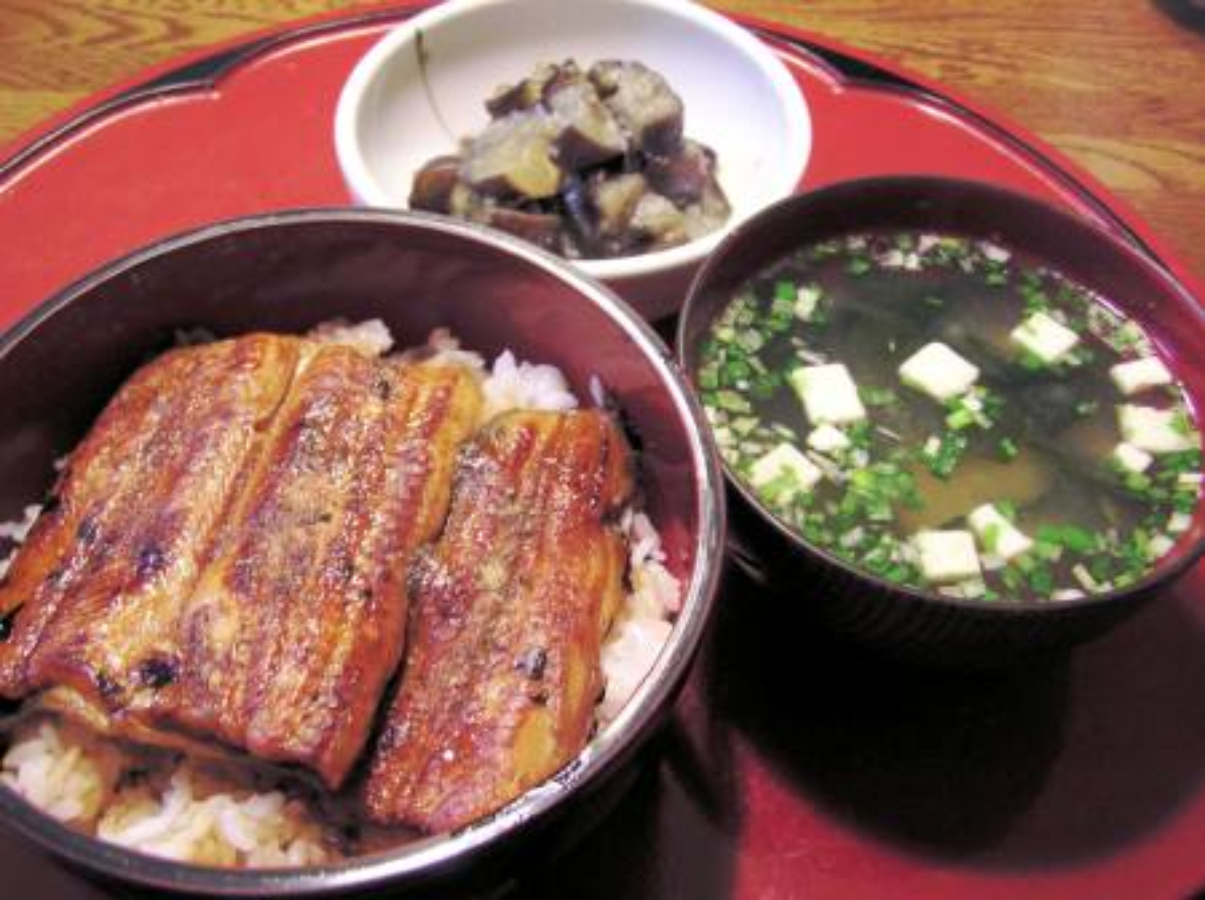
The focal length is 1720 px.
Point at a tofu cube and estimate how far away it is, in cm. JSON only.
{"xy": [938, 370], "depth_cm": 39.7}
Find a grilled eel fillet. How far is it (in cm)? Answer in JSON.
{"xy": [504, 620], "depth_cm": 33.5}
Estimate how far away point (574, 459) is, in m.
0.36
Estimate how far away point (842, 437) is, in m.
0.39
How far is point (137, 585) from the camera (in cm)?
33.3
